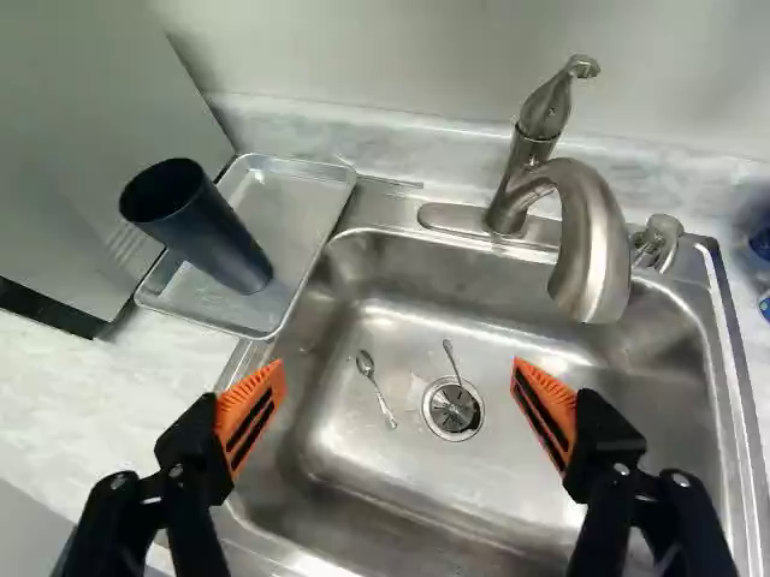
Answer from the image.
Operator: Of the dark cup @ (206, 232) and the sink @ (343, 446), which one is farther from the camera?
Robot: The sink
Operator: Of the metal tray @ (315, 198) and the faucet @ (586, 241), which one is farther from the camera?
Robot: The metal tray
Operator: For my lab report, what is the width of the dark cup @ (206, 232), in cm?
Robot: About 8.4cm
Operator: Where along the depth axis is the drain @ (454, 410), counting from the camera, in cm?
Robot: About 53.5cm
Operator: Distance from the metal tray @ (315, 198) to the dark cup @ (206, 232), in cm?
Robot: About 22.5cm
